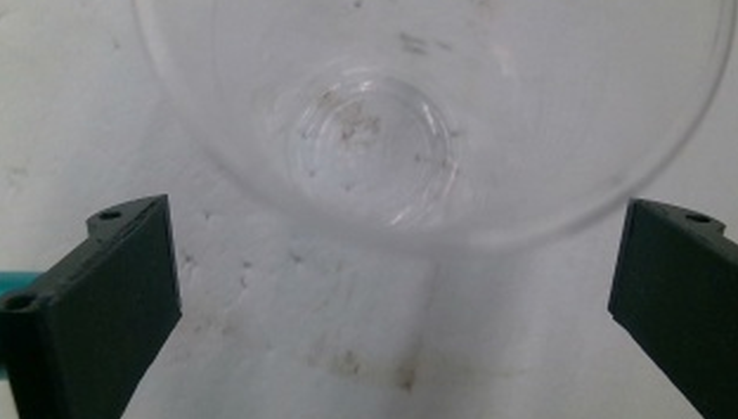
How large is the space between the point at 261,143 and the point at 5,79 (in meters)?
0.077

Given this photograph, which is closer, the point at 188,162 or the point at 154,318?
the point at 154,318

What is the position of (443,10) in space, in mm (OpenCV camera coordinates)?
(23, -61, 159)

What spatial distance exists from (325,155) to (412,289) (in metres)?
0.046

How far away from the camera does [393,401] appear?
137 millimetres

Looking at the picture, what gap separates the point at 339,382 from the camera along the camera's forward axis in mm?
137

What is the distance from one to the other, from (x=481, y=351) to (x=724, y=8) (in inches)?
5.29

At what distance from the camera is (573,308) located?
0.146m

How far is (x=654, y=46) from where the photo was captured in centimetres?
16.3

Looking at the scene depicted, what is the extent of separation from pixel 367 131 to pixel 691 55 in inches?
4.13

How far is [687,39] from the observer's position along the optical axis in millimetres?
164

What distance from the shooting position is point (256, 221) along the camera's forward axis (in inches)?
5.61

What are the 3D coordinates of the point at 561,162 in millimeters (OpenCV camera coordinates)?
(56, -14, 153)

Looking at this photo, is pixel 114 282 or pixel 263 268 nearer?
pixel 114 282

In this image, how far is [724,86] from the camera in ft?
0.533

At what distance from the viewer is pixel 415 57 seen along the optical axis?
0.509 feet

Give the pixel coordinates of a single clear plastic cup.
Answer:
(431, 84)
